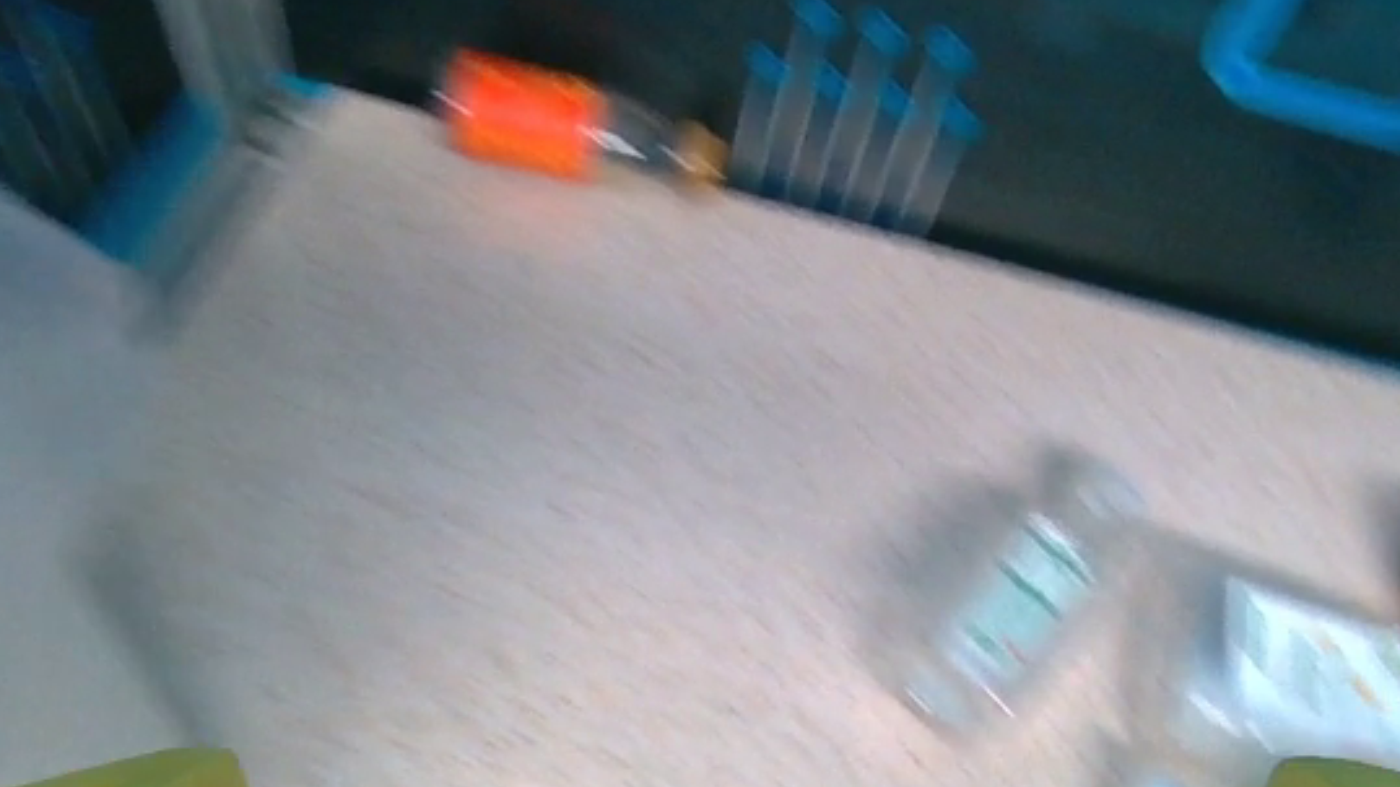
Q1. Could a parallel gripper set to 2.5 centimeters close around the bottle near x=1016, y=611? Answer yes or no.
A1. no

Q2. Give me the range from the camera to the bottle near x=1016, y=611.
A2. 42.9 centimeters

